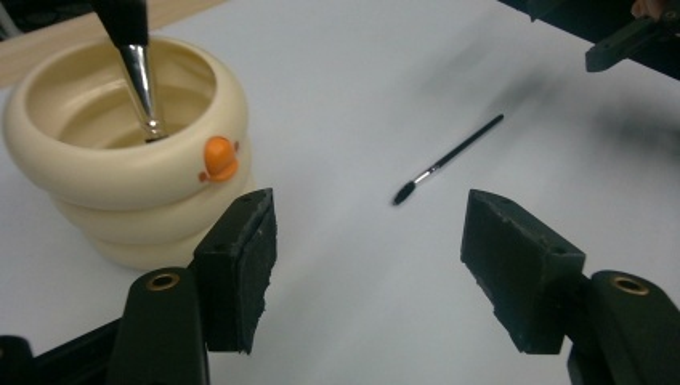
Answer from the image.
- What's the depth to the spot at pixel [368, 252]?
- 24.1 centimetres
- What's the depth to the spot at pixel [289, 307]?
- 21.1 centimetres
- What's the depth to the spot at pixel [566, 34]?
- 47.5 centimetres
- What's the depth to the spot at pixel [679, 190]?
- 33.0 centimetres
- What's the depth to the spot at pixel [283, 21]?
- 38.8 centimetres
